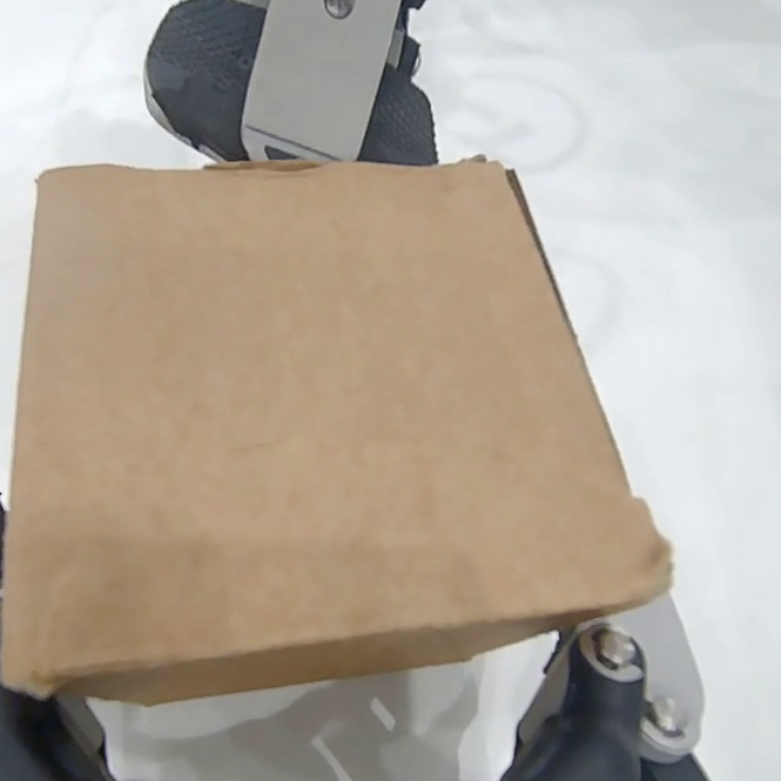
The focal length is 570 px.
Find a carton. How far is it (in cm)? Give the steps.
Location: (317, 398)
Edges: (14, 437), (607, 426)
Apparent size = √((607 − 14)² + (437 − 426)²) = 593 px
Physical size ≈ 8.4 cm
Depth = focal length × physical size ÷ apparent size = 570 × 8.4 ÷ 593 = 8.1 cm
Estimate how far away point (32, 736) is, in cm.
6.9
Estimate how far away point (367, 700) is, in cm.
13.4
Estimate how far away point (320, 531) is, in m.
0.070
